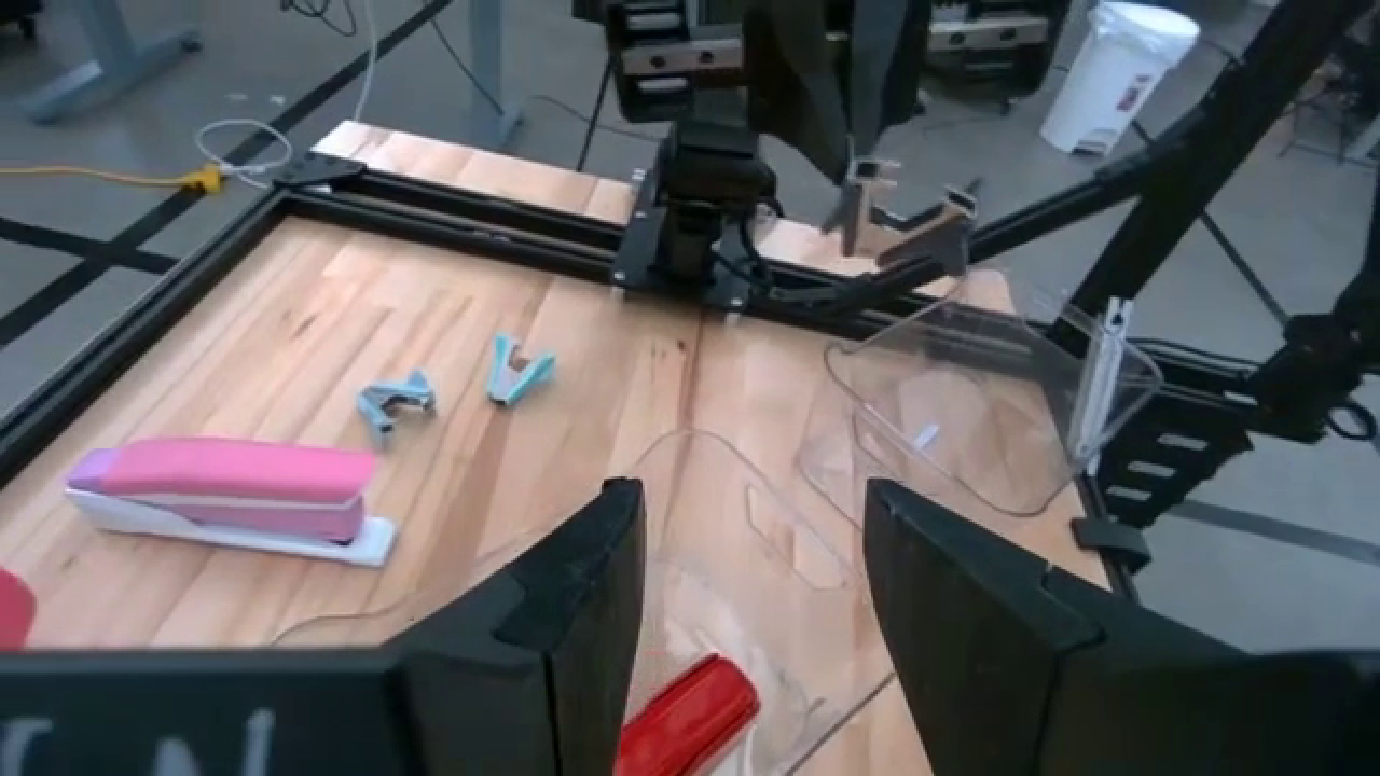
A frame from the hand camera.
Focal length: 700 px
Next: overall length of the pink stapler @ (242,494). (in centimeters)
15.8 cm.
